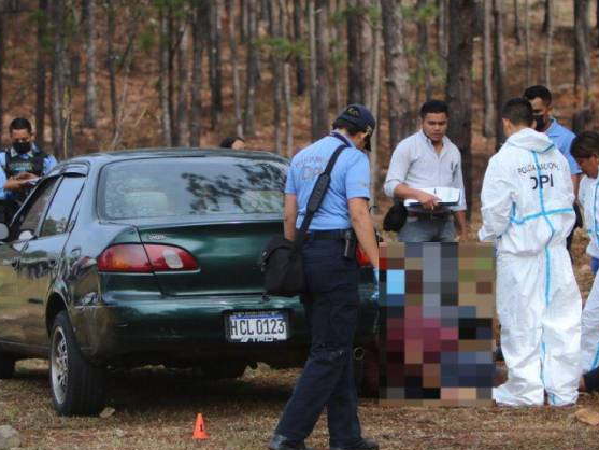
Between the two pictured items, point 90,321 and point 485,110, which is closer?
point 90,321

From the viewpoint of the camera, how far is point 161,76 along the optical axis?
132ft

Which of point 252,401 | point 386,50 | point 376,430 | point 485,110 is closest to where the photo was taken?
point 376,430

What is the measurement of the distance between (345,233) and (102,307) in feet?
5.92

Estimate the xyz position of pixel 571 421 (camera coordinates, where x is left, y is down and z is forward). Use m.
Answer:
(-1.60, 1.15, 8.23)

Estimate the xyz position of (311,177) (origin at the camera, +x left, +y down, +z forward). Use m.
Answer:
(-0.06, -0.25, 7.21)

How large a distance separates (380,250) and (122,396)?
2.48m

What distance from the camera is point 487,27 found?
4628 centimetres

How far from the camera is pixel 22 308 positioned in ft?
32.5

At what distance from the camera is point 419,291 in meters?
8.91

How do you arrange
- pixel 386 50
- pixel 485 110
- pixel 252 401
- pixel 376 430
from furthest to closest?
1. pixel 485 110
2. pixel 386 50
3. pixel 252 401
4. pixel 376 430

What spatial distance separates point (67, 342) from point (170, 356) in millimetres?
768

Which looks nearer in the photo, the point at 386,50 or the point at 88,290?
the point at 88,290

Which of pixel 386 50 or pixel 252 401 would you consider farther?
pixel 386 50

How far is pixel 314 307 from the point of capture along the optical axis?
7.18 m

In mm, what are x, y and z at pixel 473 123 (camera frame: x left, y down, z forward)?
(-6307, -3679, 50898)

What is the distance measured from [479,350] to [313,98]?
29.3 m

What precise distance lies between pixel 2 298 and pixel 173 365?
7.13 ft

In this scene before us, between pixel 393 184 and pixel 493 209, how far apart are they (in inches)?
50.3

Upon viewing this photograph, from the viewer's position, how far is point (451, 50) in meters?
15.4

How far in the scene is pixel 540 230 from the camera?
29.4 ft

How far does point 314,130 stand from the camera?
3244 cm

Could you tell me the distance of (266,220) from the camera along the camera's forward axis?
849 centimetres
